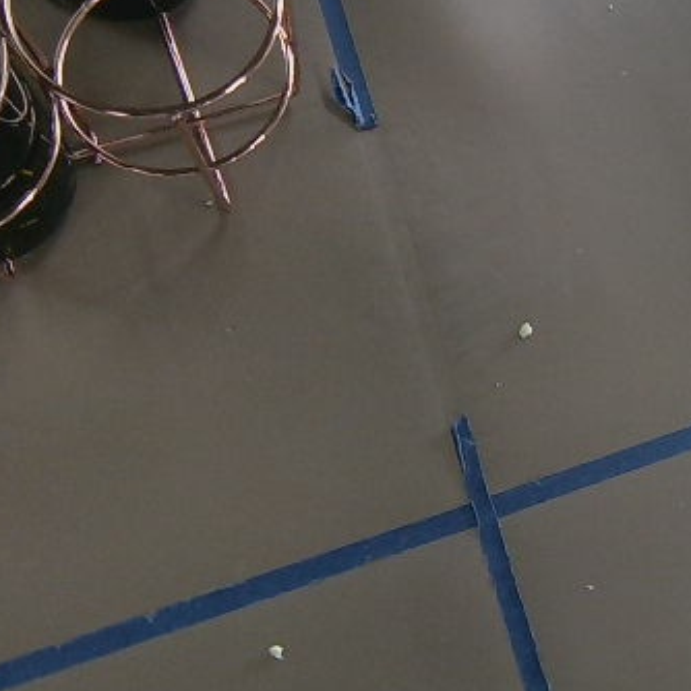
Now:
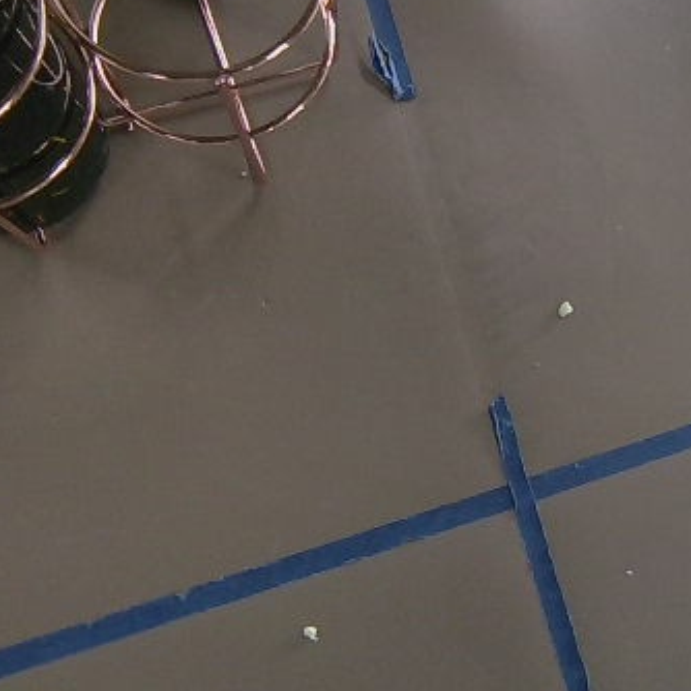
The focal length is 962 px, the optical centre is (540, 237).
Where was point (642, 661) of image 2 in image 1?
[604, 674]
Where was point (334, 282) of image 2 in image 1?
[298, 307]
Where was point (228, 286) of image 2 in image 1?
[194, 313]
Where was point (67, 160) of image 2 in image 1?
[32, 193]
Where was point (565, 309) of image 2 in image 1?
[526, 330]
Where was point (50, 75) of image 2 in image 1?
[15, 112]
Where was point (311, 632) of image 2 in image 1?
[277, 651]
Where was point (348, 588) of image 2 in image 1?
[314, 608]
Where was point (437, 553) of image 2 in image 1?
[401, 572]
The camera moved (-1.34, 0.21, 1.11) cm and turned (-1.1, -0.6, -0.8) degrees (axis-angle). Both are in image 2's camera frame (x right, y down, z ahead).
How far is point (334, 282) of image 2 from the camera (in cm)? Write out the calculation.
In image 1: (298, 307)
Lens distortion: small
With the camera's turn undone = (298, 307) rotated by (1.1, 0.6, 0.8) degrees = (308, 285)
Shift in x = 308 - 334 = -26 px
Pixels from centre = 308 - 540 = -232 px
Depth = (focal length * move right - pixels from centre * move ahead) / shift = (962 * (-1.34) - (-232) * 1.11) / (-26) = (-1289.08 - (-257.52)) / (-26) = -1031.56 / (-26) = 39.7 cm
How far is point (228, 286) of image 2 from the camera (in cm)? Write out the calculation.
In image 1: (194, 313)
Lens distortion: small
With the camera's turn undone = (194, 313) rotated by (1.1, 0.6, 0.8) degrees = (205, 289)
Shift in x = 205 - 228 = -23 px
Pixels from centre = 205 - 540 = -335 px
Depth = (focal length * move right - pixels from centre * move ahead) / shift = (962 * (-1.34) - (-335) * 1.11) / (-23) = (-1289.08 - (-371.85)) / (-23) = -917.23 / (-23) = 39.9 cm
